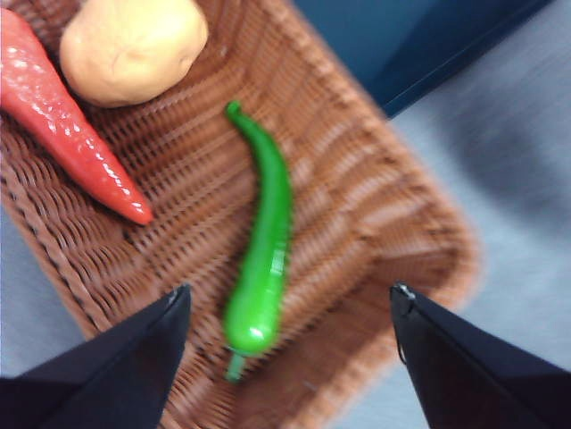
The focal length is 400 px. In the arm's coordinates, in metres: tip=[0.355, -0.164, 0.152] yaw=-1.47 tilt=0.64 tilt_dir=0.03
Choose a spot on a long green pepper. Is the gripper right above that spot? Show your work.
Long green pepper: at (263, 248)
Spot straight below the gripper: (283, 311)
Offset right in the image ≈ -0.011 m
Offset up in the image ≈ 0.036 m
Image right, in the arm's axes = (cos(yaw), sin(yaw)) = (cos(-1.47), sin(-1.47)) = (0.101, -0.995)
Image up, in the arm's axes = (-sin(yaw), cos(yaw)) = (0.995, 0.101)
Move = offset right × image right + offset up × image up = -0.011 × (0.101, -0.995) + 0.036 × (0.995, 0.101) = (0.035, 0.015) m
Goal = tip + move = (0.355, -0.164) + (0.035, 0.015) = (0.390, -0.149) m
Distance to move = √(0.035² + 0.015²) = 0.038 m
Lined up (within 0.02 m)? 0.038 ≥ 0.02, so no
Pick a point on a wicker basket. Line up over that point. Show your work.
Wicker basket: at (357, 224)
Spot straight below the gripper: (283, 311)
Offset right in the image ≈ 0.051 m
Offset up in the image ≈ 0.058 m
Image right, in the arm's axes = (cos(yaw), sin(yaw)) = (cos(-1.47), sin(-1.47)) = (0.101, -0.995)
Image up, in the arm's axes = (-sin(yaw), cos(yaw)) = (0.995, 0.101)
Move = offset right × image right + offset up × image up = 0.051 × (0.101, -0.995) + 0.058 × (0.995, 0.101) = (0.063, -0.045) m
Goal = tip + move = (0.355, -0.164) + (0.063, -0.045) = (0.418, -0.209) m
Distance to move = √(0.063² + (-0.045)²) = 0.077 m
Lined up before moving (within 0.02 m)? 0.077 ≥ 0.02, so no
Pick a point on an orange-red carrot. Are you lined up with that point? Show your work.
Orange-red carrot: at (67, 125)
Spot straight below the gripper: (283, 311)
Offset right in the image ≈ -0.123 m
Offset up in the image ≈ 0.102 m
Image right, in the arm's axes = (cos(yaw), sin(yaw)) = (cos(-1.47), sin(-1.47)) = (0.101, -0.995)
Image up, in the arm's axes = (-sin(yaw), cos(yaw)) = (0.995, 0.101)
Move = offset right × image right + offset up × image up = -0.123 × (0.101, -0.995) + 0.102 × (0.995, 0.101) = (0.089, 0.133) m
Goal = tip + move = (0.355, -0.164) + (0.089, 0.133) = (0.444, -0.031) m
Distance to move = √(0.089² + 0.133²) = 0.160 m
Lined up (within 0.02 m)? 0.160 ≥ 0.02, so no
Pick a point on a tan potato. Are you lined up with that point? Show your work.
Tan potato: at (129, 46)
Spot straight below the gripper: (283, 311)
Offset right in the image ≈ -0.090 m
Offset up in the image ≈ 0.148 m
Image right, in the arm's axes = (cos(yaw), sin(yaw)) = (cos(-1.47), sin(-1.47)) = (0.101, -0.995)
Image up, in the arm's axes = (-sin(yaw), cos(yaw)) = (0.995, 0.101)
Move = offset right × image right + offset up × image up = -0.090 × (0.101, -0.995) + 0.148 × (0.995, 0.101) = (0.138, 0.104) m
Goal = tip + move = (0.355, -0.164) + (0.138, 0.104) = (0.493, -0.060) m
Distance to move = √(0.138² + 0.104²) = 0.173 m
Lined up (within 0.02 m)? 0.173 ≥ 0.02, so no
